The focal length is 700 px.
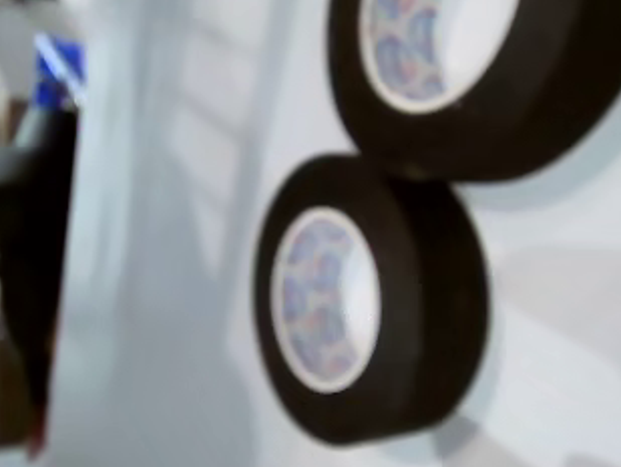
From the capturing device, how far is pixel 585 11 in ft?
0.399

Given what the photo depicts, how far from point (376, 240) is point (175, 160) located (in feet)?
0.620

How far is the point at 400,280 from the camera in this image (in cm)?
16.7

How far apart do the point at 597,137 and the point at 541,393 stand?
2.30 inches

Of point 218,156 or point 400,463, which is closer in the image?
point 400,463

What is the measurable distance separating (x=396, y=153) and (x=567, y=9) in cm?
5.4

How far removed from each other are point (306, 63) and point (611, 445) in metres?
0.150

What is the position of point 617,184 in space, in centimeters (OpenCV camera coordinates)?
(6.0, -1.0, 13.3)

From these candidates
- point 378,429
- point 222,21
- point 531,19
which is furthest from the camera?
point 222,21

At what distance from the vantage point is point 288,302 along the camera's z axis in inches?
8.58

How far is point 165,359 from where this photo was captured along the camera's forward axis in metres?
0.376

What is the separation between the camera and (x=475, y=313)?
165 mm

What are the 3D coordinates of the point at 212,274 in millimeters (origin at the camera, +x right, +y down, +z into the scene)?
(-44, 18, 315)

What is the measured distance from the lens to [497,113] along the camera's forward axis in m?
0.139

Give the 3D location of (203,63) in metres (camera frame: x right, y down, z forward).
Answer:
(-0.045, -0.072, 0.305)

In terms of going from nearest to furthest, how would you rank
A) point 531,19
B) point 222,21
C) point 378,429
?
point 531,19
point 378,429
point 222,21

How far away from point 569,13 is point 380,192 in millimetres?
66

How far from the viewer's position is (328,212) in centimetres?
19.4

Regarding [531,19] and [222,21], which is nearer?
[531,19]

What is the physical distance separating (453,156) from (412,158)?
1.2 centimetres

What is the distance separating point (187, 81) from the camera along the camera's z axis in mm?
322

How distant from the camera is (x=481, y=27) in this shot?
16.2 cm
